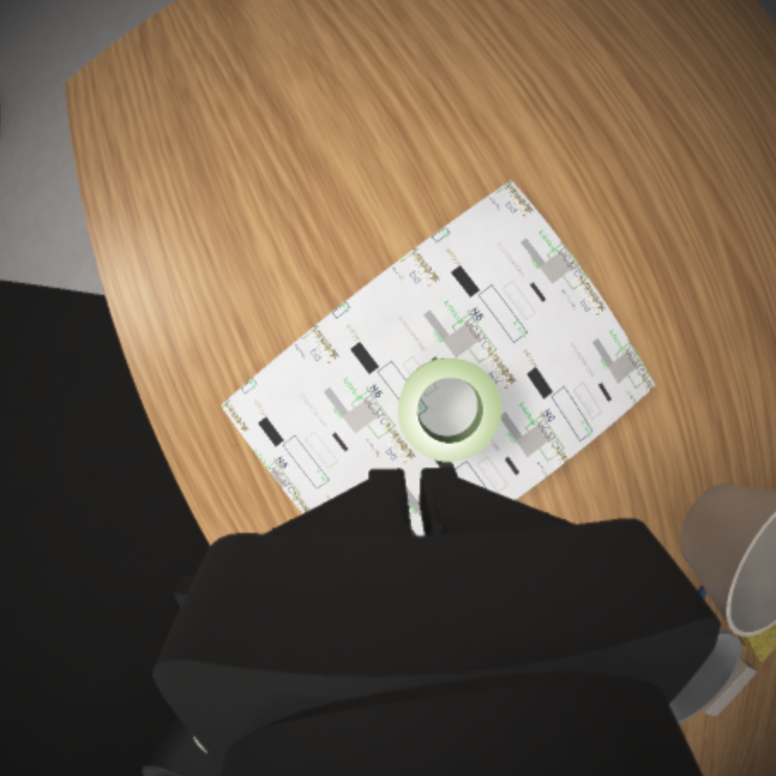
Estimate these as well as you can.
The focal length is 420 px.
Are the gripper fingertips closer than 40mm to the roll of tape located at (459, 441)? no
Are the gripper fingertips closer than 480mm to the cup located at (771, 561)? yes
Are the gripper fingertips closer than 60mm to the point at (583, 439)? no
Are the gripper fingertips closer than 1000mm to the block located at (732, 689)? yes
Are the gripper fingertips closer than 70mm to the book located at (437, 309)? no
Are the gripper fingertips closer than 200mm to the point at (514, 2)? no
